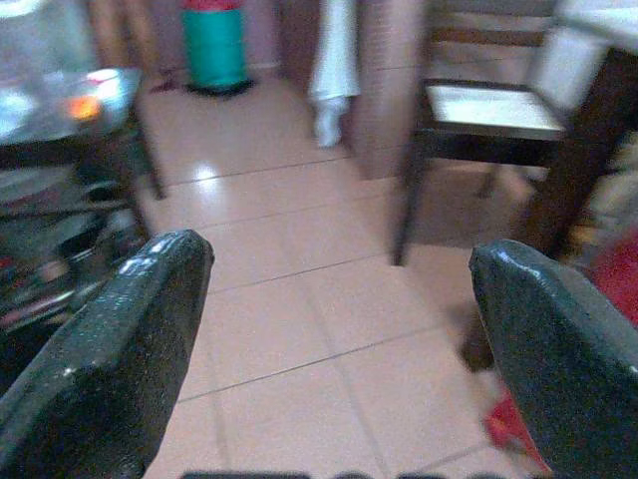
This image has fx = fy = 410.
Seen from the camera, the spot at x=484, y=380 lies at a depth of 89.0 cm.
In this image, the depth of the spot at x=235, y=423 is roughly 82.8 cm.
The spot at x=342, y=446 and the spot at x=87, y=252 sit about 69.2 cm from each other.
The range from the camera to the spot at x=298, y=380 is 89.3 cm.
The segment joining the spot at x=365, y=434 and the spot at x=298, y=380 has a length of 17.9 cm.
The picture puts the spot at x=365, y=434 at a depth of 81.2 cm.
